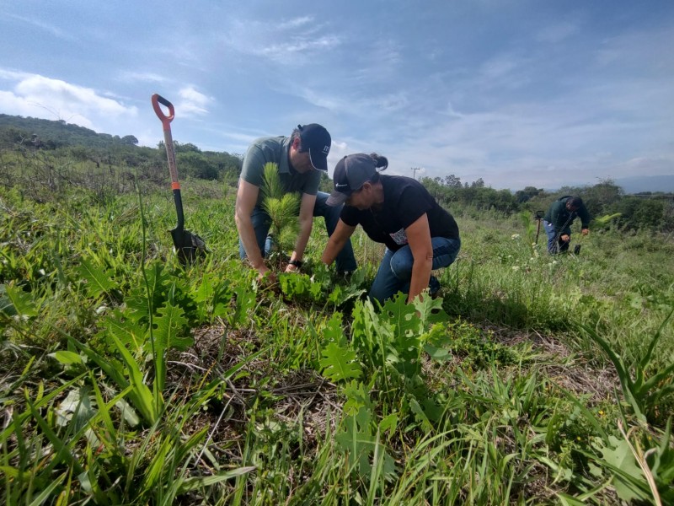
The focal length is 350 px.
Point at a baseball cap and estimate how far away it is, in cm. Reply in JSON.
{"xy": [350, 176], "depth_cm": 154.4}
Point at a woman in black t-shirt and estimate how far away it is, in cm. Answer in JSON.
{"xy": [392, 226], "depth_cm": 177.7}
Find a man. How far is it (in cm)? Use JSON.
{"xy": [293, 177], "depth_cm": 192.5}
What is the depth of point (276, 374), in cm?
105.6
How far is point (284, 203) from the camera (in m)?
1.451
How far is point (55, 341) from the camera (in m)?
0.948
